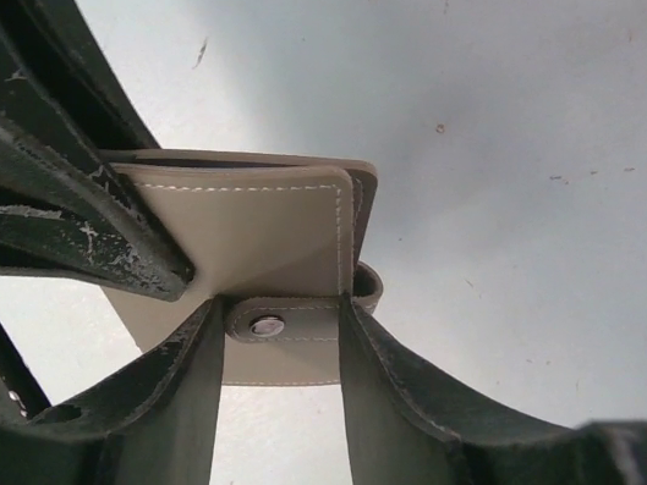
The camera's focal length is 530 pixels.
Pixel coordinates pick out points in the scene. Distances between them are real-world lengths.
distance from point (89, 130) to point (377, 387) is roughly 80 millimetres
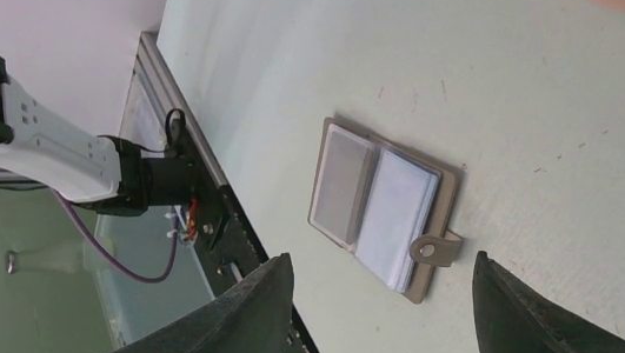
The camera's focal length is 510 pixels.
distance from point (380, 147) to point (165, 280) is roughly 528 millimetres
